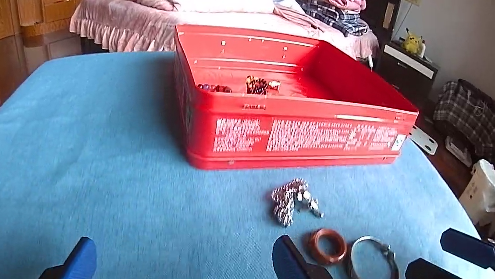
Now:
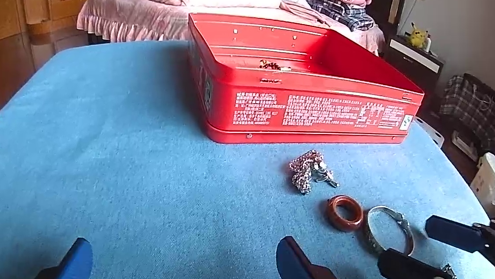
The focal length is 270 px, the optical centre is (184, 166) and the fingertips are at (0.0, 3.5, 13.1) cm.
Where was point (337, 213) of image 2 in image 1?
[318, 248]
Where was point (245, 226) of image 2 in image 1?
[221, 263]
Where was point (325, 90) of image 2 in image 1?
[313, 114]
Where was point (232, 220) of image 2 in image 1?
[207, 257]
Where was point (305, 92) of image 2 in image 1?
[291, 117]
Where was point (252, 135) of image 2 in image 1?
[234, 162]
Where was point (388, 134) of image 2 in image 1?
[379, 155]
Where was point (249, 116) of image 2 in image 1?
[230, 143]
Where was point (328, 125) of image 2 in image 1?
[314, 150]
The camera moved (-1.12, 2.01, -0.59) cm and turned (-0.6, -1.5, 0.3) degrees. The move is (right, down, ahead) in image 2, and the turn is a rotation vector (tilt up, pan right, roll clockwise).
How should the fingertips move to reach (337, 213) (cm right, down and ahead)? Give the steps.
Match in image 1: (318, 248)
Lens distortion: too large to triangulate
Estimated depth: about 16.0 cm
Right of the camera: about 10.4 cm
Down from the camera: about 3.2 cm
From the fingertips = (right, down, depth) - fingertips = (10.4, 3.2, 16.0) - (0.0, 3.5, 13.1) = (10.4, -0.3, 2.9) cm
Would closing now pinch that exact spot? no
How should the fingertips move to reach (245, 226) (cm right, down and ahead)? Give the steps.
Match in image 1: (221, 263)
Lens distortion: too large to triangulate
Estimated depth: about 16.4 cm
Right of the camera: about 3.9 cm
Down from the camera: about 3.7 cm
From the fingertips = (right, down, depth) - fingertips = (3.9, 3.7, 16.4) - (0.0, 3.5, 13.1) = (3.9, 0.2, 3.3) cm
Would closing now pinch that exact spot? no
